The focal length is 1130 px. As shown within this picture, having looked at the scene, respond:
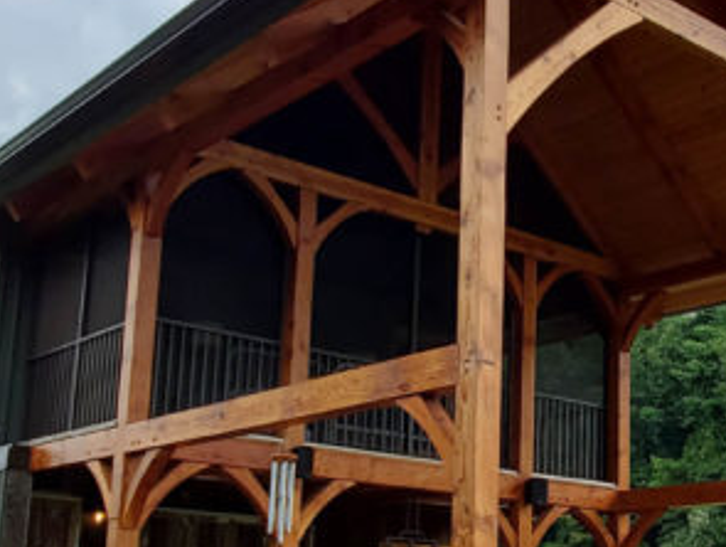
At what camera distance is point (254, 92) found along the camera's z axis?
7.68 meters

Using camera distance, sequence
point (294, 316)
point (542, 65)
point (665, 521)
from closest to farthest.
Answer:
point (542, 65)
point (294, 316)
point (665, 521)

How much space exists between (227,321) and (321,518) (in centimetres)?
300

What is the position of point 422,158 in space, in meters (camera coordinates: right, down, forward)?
(0.54, -1.07, 11.00)

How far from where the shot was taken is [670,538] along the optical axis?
3792 cm

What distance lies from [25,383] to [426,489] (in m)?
3.85

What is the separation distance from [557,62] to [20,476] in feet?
18.9

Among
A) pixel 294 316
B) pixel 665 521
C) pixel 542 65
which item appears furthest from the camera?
pixel 665 521

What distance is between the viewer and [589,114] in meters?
11.7

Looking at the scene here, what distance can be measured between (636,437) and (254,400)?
38.7m

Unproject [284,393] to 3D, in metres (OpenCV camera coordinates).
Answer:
(-0.45, 0.68, 6.38)

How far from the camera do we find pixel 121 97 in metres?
7.83

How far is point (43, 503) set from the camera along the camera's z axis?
10.0 metres

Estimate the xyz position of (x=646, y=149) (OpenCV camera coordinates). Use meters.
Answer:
(2.72, -1.18, 11.49)

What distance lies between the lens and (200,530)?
1089 cm

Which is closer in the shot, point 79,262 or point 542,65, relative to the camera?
point 542,65

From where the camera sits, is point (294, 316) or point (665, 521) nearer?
point (294, 316)

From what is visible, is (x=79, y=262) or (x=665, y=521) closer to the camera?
(x=79, y=262)

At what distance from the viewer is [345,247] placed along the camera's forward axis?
11167 millimetres

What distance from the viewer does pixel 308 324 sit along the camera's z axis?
9.53 m

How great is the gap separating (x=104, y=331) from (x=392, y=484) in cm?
278

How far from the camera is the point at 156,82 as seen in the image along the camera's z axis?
7.53 m

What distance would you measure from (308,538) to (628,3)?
22.6ft
